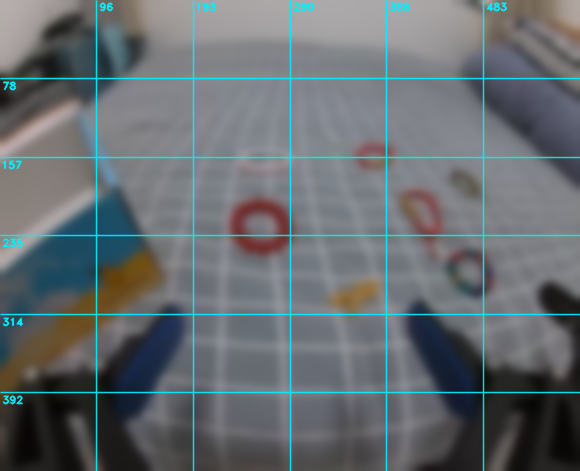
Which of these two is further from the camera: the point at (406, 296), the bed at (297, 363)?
the point at (406, 296)
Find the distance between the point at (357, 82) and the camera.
~77.1 centimetres
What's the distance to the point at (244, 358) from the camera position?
~19.6 centimetres
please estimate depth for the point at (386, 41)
~96.4 centimetres
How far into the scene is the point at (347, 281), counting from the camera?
~25.3 centimetres
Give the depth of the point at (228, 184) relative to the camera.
~34.5 centimetres
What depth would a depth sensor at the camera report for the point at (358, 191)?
~34.6 centimetres
